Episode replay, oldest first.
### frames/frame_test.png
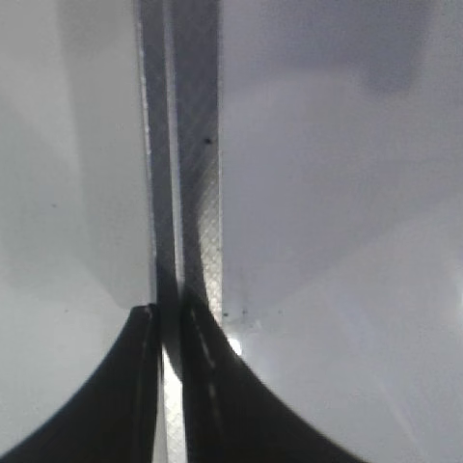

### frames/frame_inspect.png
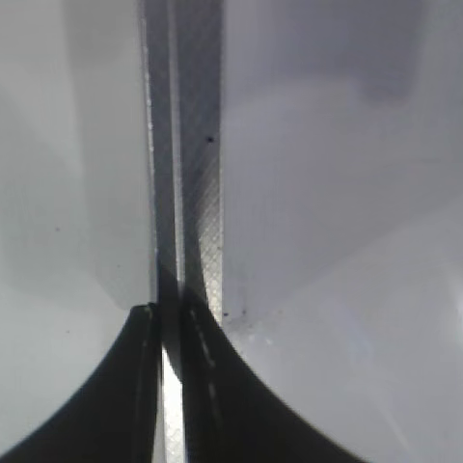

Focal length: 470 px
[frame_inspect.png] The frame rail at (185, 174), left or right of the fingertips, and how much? right: 0.4 centimetres
